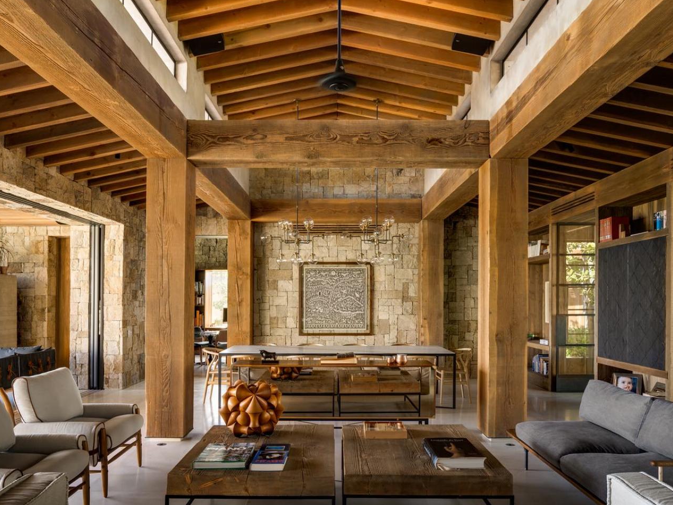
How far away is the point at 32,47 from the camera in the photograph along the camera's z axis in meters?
2.90

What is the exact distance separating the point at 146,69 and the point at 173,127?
2.31ft

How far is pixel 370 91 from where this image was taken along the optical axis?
7.18 metres

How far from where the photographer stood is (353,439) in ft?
12.1

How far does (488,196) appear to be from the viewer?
5321mm

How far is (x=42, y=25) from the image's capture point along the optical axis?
2.66m

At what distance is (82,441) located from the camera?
11.4 feet

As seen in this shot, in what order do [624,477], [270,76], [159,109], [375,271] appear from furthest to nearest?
[375,271], [270,76], [159,109], [624,477]

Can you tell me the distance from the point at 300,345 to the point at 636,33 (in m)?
7.73

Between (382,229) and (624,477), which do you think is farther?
(382,229)

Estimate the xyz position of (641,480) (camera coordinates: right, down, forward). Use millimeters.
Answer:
(1336, 1000, 2362)

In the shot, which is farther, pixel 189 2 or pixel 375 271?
pixel 375 271

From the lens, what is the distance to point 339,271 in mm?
10258

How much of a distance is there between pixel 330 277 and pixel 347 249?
626 millimetres

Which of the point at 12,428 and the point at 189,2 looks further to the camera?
the point at 189,2

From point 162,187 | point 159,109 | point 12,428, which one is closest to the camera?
point 12,428

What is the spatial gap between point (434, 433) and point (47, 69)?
3.48 metres

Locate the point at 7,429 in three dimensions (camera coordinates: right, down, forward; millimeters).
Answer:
(-2039, 1093, 3331)

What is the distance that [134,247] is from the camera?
908 cm

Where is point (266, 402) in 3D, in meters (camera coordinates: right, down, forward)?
(-0.49, 1.06, 3.81)

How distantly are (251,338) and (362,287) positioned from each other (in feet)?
7.48

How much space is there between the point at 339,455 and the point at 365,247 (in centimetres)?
607

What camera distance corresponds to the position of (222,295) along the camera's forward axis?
14390 mm
